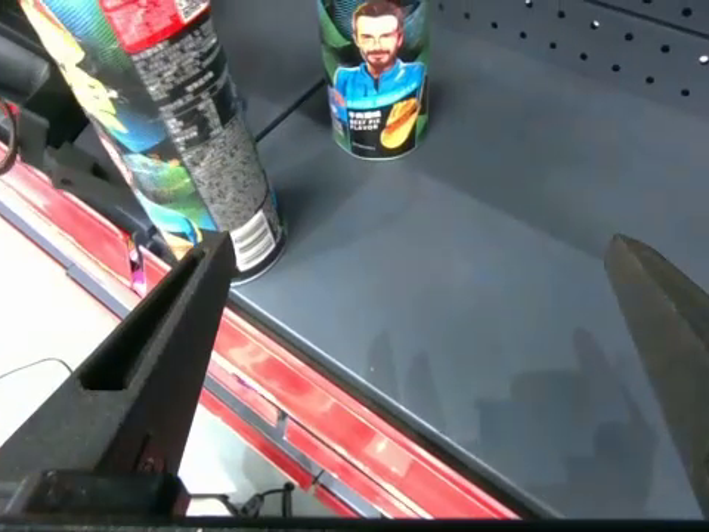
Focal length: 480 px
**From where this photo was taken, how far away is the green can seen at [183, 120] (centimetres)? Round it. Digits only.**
18

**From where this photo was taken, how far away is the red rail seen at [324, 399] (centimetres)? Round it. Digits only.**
25

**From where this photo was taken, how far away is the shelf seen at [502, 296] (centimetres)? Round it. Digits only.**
26

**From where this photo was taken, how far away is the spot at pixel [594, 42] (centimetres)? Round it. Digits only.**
33

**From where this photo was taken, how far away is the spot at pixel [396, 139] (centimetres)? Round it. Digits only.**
31

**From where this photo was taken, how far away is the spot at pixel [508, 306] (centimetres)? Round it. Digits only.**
26

